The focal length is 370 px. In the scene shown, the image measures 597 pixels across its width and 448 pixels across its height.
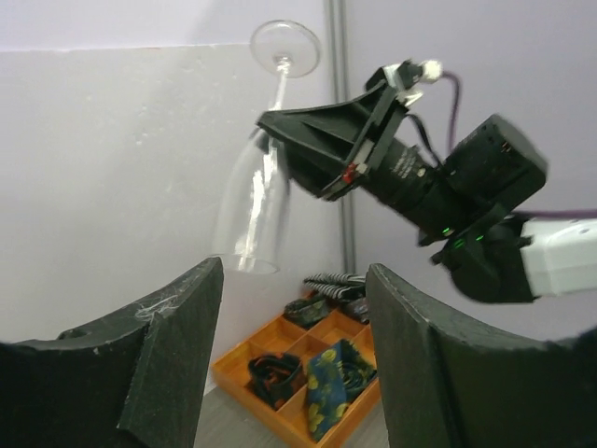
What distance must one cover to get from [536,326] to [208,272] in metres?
0.76

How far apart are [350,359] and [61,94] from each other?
57.4 cm

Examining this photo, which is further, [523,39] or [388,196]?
[523,39]

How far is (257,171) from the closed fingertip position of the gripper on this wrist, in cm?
15.4

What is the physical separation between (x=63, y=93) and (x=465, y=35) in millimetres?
610

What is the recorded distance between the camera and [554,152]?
1.899ft

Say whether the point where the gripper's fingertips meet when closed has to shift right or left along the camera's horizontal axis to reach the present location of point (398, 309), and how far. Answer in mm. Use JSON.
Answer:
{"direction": "right", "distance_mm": 30}

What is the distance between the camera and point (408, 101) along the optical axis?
31.7 centimetres

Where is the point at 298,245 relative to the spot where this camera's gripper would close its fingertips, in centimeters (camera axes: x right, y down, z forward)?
(0.1, 2.6, 66.4)

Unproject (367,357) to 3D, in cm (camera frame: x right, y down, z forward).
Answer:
(13.3, 25.1, 69.7)

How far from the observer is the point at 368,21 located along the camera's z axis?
0.71 metres

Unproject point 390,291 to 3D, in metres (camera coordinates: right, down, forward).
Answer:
(0.028, 0.020, 0.112)

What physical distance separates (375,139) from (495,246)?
0.14 metres

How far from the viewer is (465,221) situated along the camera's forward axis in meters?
0.33

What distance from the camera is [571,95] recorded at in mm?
541

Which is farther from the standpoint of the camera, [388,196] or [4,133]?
[4,133]

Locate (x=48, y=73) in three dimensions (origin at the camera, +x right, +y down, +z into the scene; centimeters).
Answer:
(-29.4, -17.9, 42.4)

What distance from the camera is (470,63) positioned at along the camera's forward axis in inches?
24.18

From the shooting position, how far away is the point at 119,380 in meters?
0.07

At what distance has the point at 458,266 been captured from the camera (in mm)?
326

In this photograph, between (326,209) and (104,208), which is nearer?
(104,208)

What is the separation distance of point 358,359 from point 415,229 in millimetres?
321

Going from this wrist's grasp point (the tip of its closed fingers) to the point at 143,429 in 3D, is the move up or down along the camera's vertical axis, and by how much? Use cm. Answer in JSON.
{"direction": "down", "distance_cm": 2.6}

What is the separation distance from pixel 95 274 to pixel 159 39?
341mm

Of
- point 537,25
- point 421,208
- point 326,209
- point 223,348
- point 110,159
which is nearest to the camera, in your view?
point 421,208

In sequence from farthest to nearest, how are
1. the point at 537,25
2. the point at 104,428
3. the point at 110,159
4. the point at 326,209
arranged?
1. the point at 326,209
2. the point at 537,25
3. the point at 110,159
4. the point at 104,428

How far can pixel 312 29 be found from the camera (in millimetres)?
715
